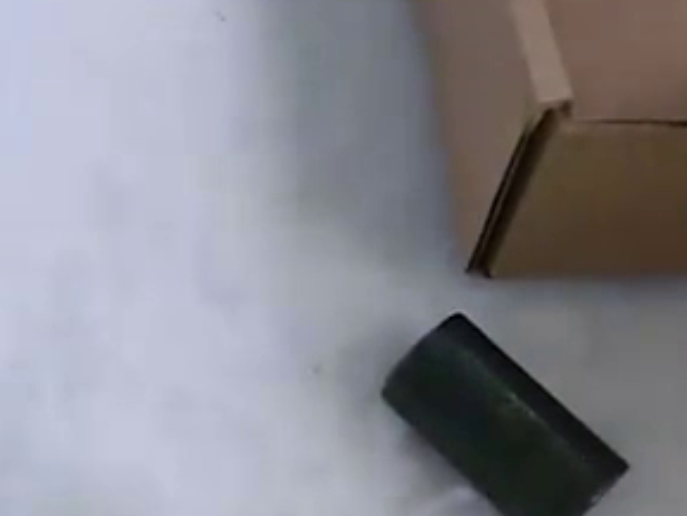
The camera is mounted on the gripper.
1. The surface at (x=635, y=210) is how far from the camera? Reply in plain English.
The distance from the camera to the surface at (x=635, y=210) is 0.177 m.
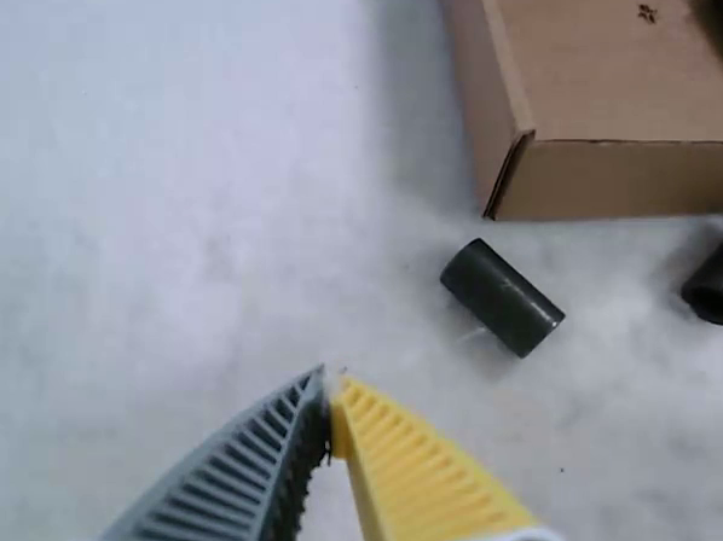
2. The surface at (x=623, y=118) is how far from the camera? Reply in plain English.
The distance from the camera to the surface at (x=623, y=118) is 0.201 m.
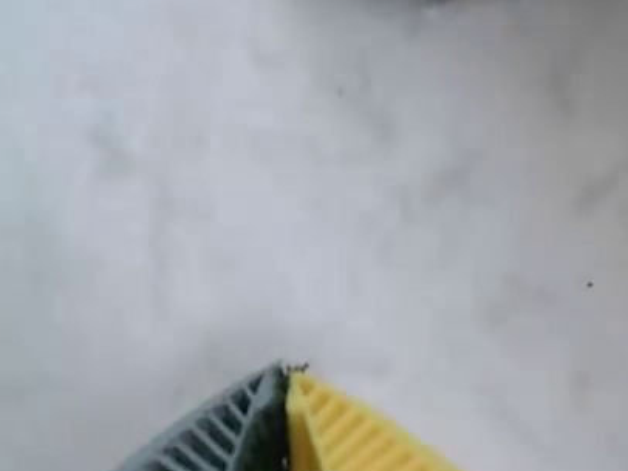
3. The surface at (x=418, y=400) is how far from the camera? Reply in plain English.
The distance from the camera to the surface at (x=418, y=400) is 0.153 m.
